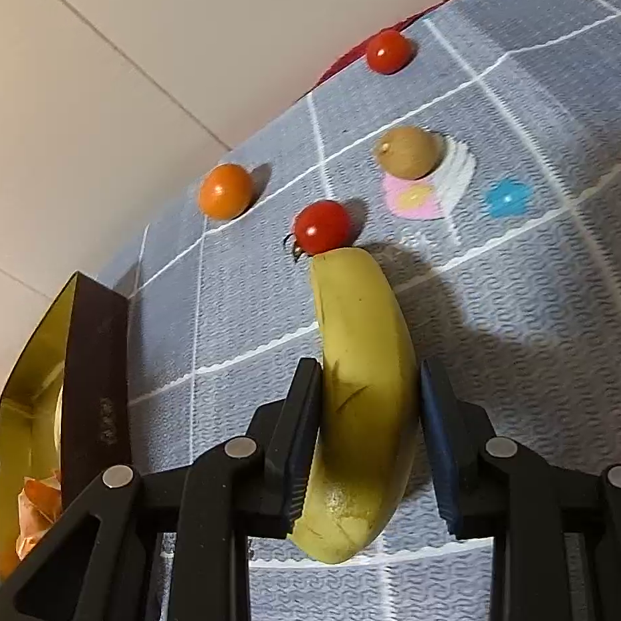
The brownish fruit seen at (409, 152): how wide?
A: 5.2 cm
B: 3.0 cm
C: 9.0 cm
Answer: B
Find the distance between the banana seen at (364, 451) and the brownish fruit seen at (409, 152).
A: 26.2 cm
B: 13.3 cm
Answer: B
